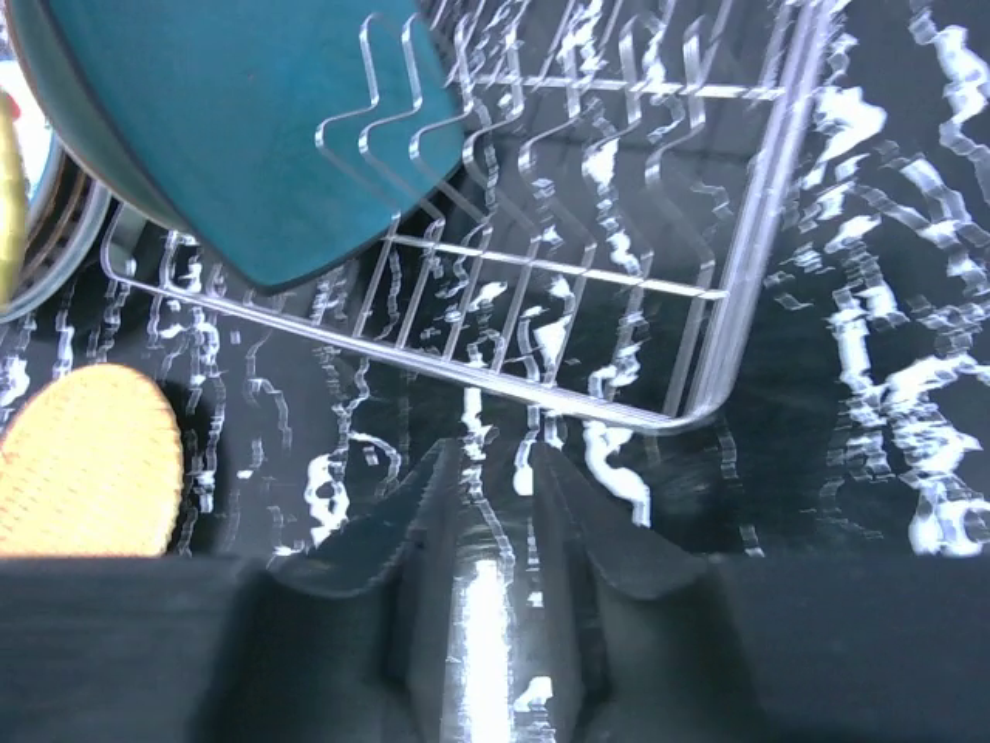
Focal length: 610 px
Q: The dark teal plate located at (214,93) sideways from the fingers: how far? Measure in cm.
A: left: 13.0 centimeters
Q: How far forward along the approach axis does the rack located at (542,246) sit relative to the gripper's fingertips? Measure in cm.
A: about 20.1 centimeters
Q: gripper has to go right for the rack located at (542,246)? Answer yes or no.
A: yes
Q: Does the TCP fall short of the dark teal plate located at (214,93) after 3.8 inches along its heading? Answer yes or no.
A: yes
